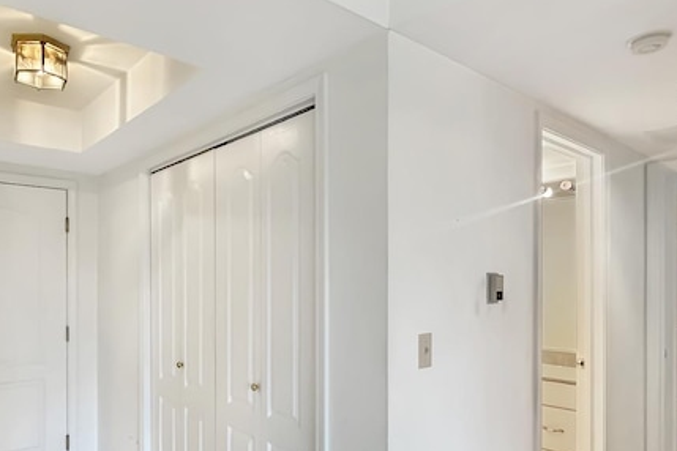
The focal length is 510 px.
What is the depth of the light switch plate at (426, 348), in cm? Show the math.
Opposite edges: (425, 332), (425, 368)
Real size ≈ 11.9 cm
Apparent size = 368 - 332 = 36 px
Depth = focal length × real size / apparent size = 510 × 11.9 / 36 = 168.6 cm
